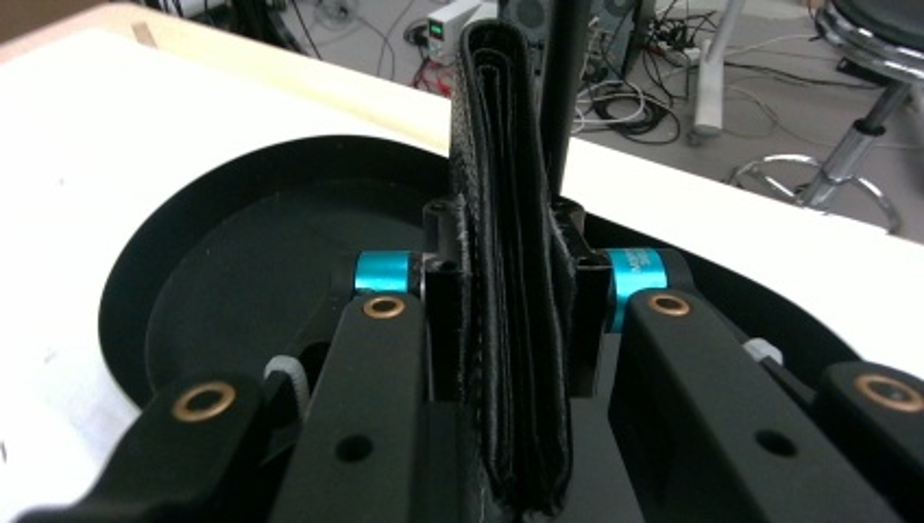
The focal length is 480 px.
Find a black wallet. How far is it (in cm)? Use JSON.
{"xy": [515, 386], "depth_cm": 8.6}
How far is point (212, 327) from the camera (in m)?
0.199
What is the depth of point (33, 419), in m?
0.176
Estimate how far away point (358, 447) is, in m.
0.053
